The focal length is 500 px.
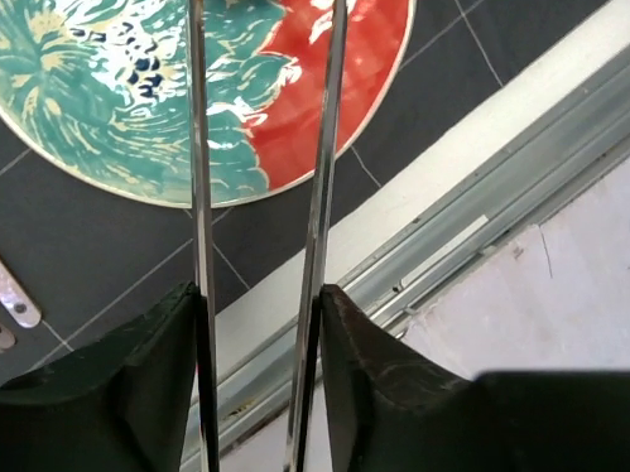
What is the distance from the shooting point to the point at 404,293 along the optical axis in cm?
32.7

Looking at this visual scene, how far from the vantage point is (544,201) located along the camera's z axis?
34.4 cm

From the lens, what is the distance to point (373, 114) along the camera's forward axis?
26.2 centimetres

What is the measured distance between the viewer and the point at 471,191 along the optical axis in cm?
32.4

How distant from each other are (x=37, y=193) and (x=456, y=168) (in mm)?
242

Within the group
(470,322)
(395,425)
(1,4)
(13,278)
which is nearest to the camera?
(395,425)

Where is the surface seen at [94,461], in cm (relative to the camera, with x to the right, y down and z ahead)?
(-3.1, 3.2, 6.8)

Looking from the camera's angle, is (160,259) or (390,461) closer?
(390,461)

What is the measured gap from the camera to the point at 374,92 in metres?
0.262

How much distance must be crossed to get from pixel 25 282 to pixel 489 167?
0.924 ft

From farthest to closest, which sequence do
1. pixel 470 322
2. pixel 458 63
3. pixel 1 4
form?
pixel 470 322 → pixel 458 63 → pixel 1 4

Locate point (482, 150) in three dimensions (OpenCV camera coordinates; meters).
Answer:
(0.105, -0.054, 0.320)

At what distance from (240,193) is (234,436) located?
0.161m

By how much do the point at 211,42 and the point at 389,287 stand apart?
0.593ft

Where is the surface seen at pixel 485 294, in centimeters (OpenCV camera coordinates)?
(11.4, 3.9, 34.2)

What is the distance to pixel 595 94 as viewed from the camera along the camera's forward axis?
337 millimetres

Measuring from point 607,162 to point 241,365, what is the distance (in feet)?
0.921

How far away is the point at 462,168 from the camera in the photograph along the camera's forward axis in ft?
1.044

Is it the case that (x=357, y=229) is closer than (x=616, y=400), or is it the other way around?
(x=616, y=400)

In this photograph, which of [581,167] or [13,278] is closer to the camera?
[13,278]

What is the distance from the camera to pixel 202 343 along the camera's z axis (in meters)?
0.143

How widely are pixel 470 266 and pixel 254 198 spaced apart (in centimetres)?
16.3

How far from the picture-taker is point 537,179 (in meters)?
0.338
